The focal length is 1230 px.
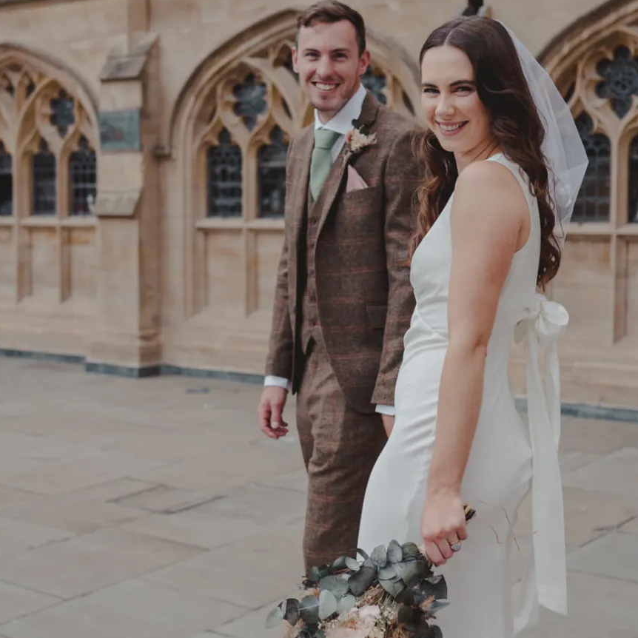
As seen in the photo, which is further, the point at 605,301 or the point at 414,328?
the point at 605,301

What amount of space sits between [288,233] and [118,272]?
8.13 m

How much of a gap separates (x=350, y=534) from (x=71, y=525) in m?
2.92

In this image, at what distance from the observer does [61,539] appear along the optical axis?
568 centimetres

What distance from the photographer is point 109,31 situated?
11590 mm

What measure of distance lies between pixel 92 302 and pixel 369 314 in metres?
9.31

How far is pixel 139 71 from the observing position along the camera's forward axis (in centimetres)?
1114

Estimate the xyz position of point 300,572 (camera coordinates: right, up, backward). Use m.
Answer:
(-0.08, -1.08, -5.21)

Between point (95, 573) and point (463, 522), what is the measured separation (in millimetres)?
3069

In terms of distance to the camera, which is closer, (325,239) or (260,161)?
(325,239)

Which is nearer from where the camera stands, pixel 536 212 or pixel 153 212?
pixel 536 212

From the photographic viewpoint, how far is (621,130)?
9.06 m

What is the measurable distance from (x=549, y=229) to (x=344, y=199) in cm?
86

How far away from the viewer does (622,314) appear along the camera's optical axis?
9.13m

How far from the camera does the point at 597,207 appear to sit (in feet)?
30.7

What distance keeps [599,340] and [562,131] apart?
6.61 meters

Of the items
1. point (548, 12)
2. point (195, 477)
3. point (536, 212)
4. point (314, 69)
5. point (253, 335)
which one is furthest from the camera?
point (253, 335)

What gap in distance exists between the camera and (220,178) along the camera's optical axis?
450 inches

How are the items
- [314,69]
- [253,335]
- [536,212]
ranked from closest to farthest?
[536,212] < [314,69] < [253,335]

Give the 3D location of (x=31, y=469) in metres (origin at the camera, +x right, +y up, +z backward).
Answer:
(-1.69, -0.89, -7.27)

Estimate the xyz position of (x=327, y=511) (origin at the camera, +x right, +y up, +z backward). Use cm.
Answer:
(2, -53, -335)

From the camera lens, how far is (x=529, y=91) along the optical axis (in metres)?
2.55

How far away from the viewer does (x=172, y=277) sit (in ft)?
37.7
